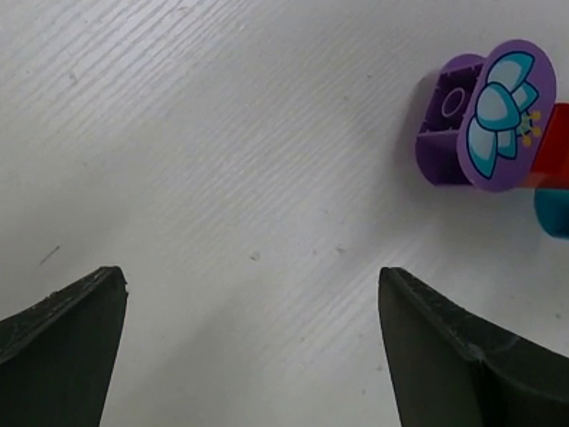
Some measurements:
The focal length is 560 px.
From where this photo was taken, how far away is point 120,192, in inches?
8.6
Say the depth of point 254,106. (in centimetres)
23.4
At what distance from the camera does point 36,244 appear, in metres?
0.208
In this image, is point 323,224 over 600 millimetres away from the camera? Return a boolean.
false
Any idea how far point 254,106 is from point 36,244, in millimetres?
103
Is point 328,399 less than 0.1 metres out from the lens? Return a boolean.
false
